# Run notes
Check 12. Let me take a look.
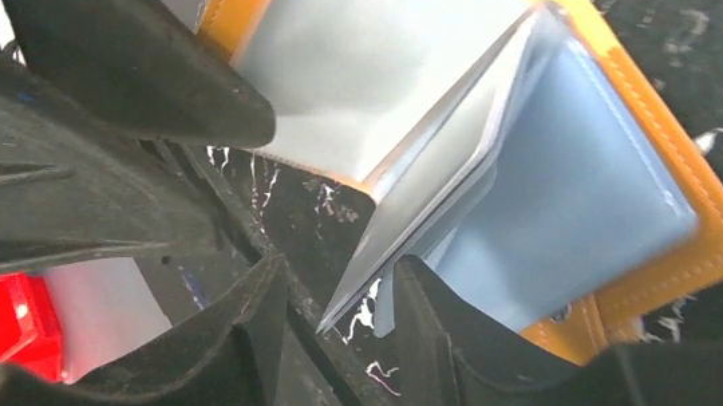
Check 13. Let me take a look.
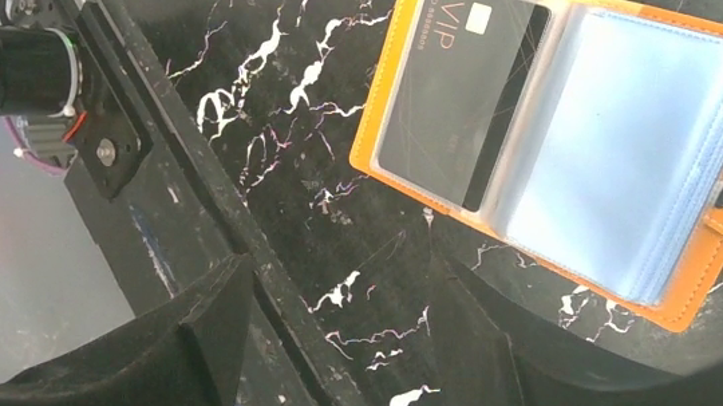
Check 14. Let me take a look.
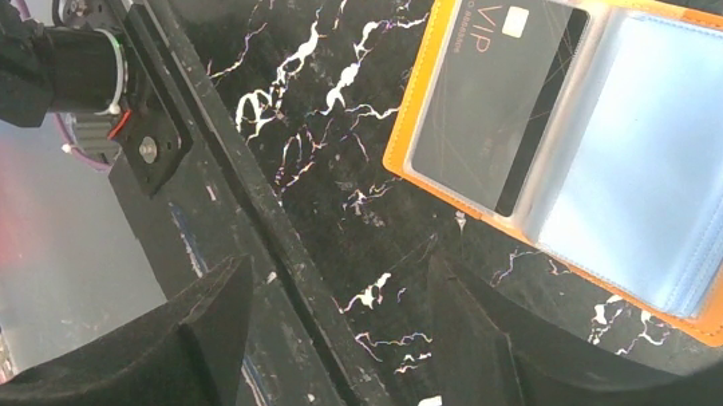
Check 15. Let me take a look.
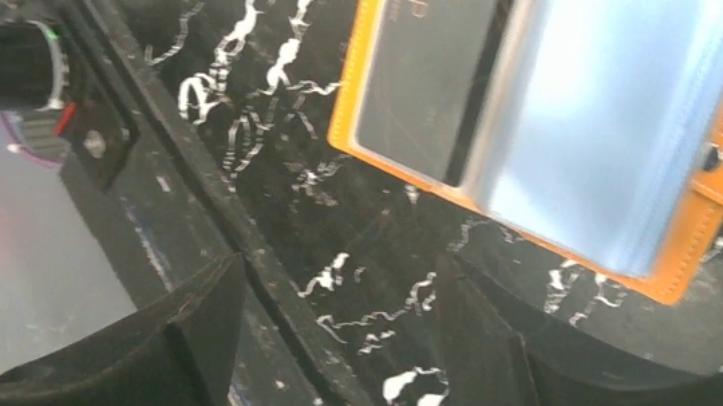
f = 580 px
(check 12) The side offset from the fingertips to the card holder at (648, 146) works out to 0.072 meters right.
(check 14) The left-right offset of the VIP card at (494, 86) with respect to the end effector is 0.064 meters right.
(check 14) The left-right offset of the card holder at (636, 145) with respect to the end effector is 0.103 meters right.
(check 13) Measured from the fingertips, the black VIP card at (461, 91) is 0.119 meters away.
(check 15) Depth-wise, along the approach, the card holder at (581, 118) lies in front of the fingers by 0.060 meters.
